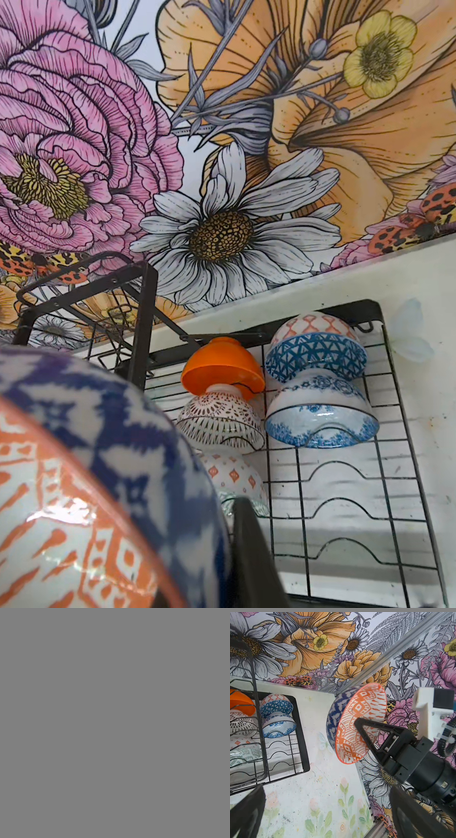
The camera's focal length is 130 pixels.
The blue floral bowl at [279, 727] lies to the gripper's left.
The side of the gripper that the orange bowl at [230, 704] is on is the left.
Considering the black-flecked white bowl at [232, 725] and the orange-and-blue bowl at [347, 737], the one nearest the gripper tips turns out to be the orange-and-blue bowl.
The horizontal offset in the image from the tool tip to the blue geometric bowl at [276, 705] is 167 millimeters to the left.
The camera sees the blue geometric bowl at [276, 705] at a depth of 423 millimeters.
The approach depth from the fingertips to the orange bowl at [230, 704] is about 273 millimeters.
